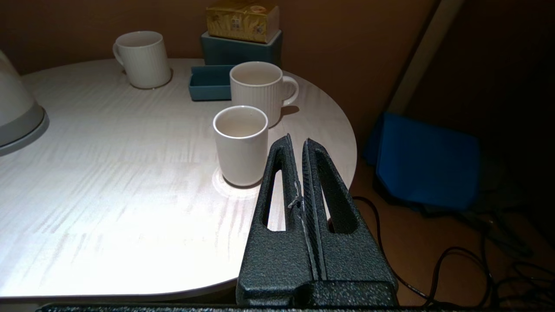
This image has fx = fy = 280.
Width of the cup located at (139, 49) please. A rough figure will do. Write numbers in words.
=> Four inches.
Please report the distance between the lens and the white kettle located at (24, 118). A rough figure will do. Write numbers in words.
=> Eighteen inches.
